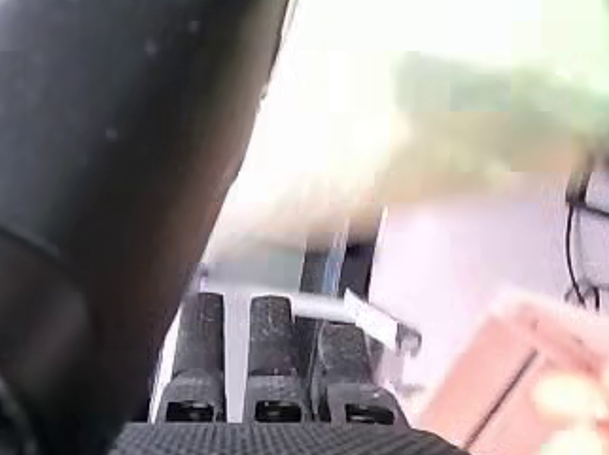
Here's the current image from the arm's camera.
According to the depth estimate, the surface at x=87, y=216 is fifty-five millimetres from the camera.
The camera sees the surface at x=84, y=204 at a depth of fifty-five millimetres.
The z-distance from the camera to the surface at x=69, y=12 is sixty-one millimetres.
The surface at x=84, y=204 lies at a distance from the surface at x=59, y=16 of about twenty-two millimetres.
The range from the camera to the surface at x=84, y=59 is fifty-nine millimetres.
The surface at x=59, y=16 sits sixty-one millimetres from the camera.
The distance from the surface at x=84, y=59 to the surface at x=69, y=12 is seven millimetres.
